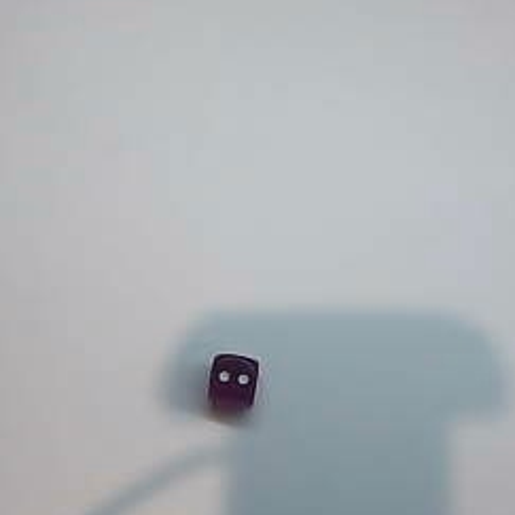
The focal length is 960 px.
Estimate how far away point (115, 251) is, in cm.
26.7
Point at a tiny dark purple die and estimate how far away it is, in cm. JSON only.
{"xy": [234, 378], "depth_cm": 24.5}
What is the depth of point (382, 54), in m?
0.287
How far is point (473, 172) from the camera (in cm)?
27.7
